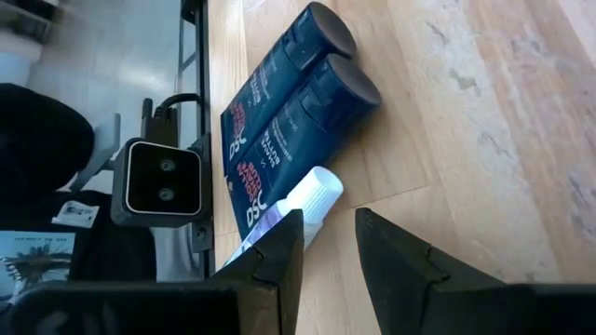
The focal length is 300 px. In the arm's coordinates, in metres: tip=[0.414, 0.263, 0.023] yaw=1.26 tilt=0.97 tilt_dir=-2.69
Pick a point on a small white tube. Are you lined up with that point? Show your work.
Small white tube: at (316, 194)
Where the gripper would land if lowered vertically: (357, 224)
Error right in the image ≈ -0.005 m
Error up in the image ≈ 0.010 m
Image right, in the arm's axes = (cos(yaw), sin(yaw)) = (cos(1.26), sin(1.26)) = (0.306, 0.952)
Image up, in the arm's axes = (-sin(yaw), cos(yaw)) = (-0.952, 0.306)
Move = error right × image right + error up × image up = -0.005 × (0.306, 0.952) + 0.010 × (-0.952, 0.306) = (-0.011, -0.002) m
Goal = tip + move = (0.414, 0.263) + (-0.011, -0.002) = (0.403, 0.261) m
Distance to move = √((-0.011)² + (-0.002)²) = 0.011 m
Lined up (within 0.02 m)? 0.011 < 0.02, so yes
